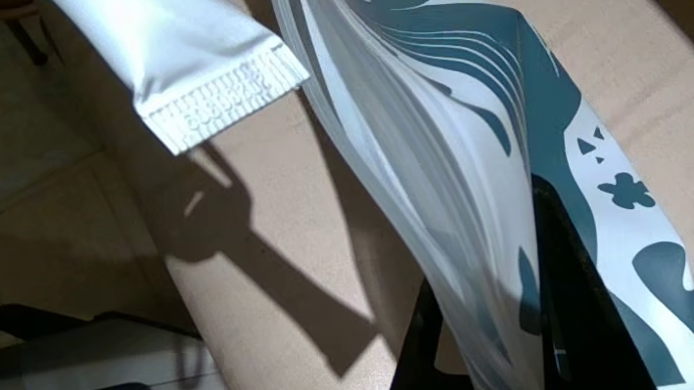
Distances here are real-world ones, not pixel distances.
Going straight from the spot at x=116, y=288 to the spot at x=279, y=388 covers 92.2 cm.
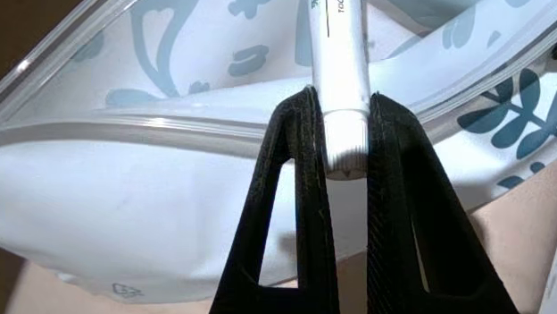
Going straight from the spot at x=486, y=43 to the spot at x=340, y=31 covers 4.1 cm.
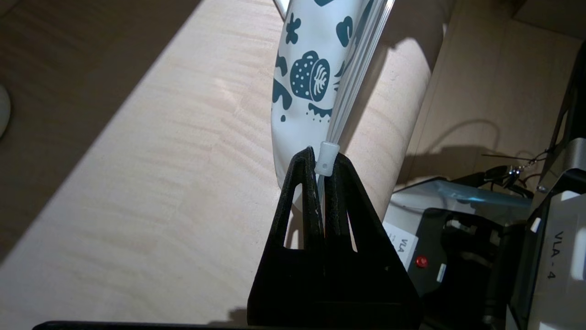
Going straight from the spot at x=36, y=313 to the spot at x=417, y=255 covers 68.4 cm.
